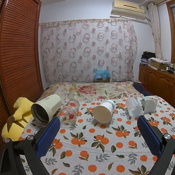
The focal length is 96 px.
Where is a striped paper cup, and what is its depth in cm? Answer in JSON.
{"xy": [104, 111], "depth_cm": 31.3}
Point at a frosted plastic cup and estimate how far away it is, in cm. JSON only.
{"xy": [133, 108], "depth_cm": 35.2}
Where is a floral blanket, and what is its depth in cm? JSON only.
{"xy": [91, 91], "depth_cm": 127.8}
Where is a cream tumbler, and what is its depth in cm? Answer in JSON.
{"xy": [45, 108], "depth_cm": 28.6}
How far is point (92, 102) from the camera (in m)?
0.470
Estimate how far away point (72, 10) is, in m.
1.619
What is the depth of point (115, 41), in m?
1.998
